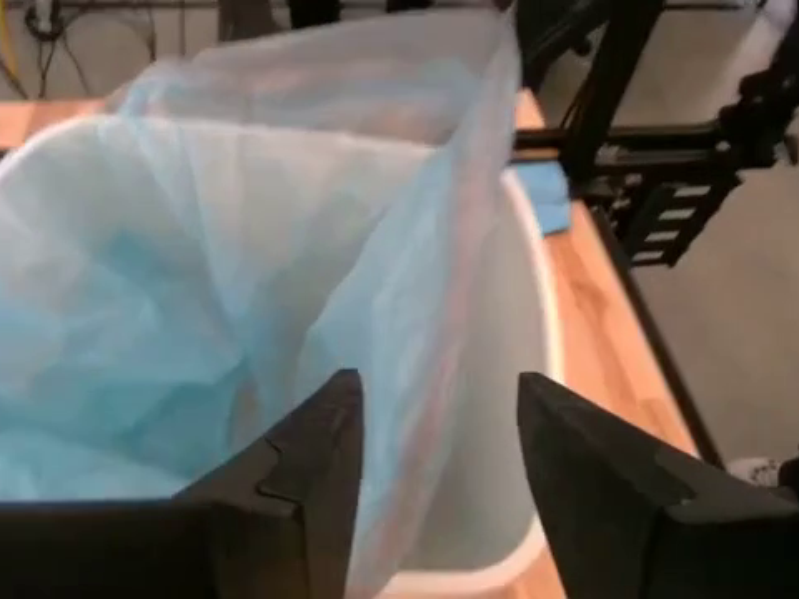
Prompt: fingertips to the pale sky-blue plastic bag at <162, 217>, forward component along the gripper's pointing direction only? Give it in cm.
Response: 15.0 cm.

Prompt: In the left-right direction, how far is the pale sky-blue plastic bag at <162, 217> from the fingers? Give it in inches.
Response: 4.8 in to the left.

